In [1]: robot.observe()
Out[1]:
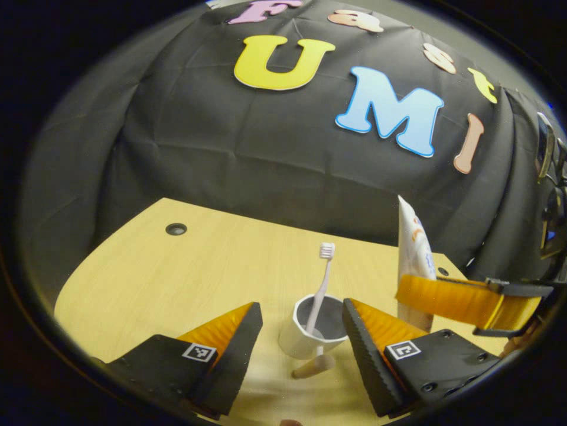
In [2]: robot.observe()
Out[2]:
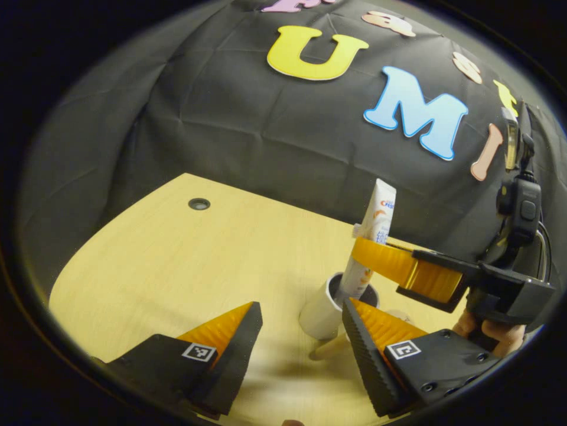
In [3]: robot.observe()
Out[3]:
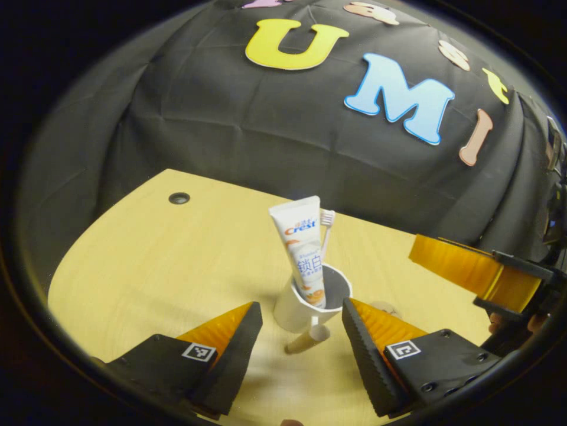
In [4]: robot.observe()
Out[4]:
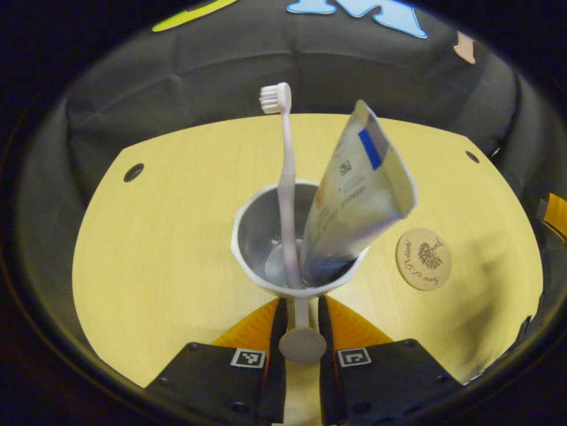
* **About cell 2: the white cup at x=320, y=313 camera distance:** 20.2 centimetres
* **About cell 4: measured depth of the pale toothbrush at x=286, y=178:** 12.4 centimetres
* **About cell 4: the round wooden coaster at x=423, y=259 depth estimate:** 17.3 centimetres
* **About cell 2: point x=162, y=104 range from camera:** 53.0 centimetres
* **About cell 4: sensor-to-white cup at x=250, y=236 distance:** 12.7 centimetres
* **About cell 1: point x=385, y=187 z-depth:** 59.4 centimetres
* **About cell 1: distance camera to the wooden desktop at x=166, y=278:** 28.2 centimetres
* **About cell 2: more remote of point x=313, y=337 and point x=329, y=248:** point x=329, y=248
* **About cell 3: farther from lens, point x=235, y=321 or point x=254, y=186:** point x=254, y=186
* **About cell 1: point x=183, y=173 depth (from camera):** 60.7 centimetres
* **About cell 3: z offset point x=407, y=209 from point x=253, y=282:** 36.5 centimetres
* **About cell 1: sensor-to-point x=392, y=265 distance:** 47.2 centimetres
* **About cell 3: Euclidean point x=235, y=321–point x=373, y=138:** 65.4 centimetres
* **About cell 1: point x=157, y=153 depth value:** 57.9 centimetres
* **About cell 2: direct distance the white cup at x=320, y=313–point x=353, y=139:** 56.9 centimetres
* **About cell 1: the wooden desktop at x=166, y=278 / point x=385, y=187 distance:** 70.5 centimetres
